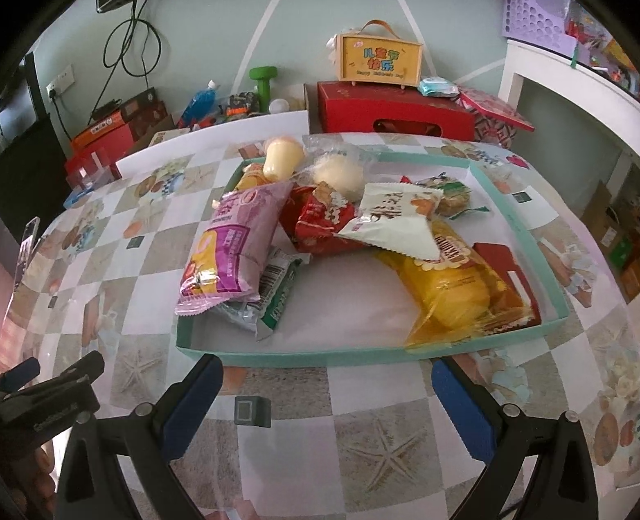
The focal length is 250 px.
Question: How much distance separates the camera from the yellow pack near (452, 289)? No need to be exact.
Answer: 5 inches

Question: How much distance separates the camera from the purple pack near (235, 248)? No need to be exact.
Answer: 5 inches

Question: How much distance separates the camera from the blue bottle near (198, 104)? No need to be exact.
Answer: 20 inches

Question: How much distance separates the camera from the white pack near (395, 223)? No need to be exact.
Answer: 6 inches

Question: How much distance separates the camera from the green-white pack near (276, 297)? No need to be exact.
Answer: 7 inches

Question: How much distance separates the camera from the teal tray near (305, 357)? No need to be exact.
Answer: 5 inches

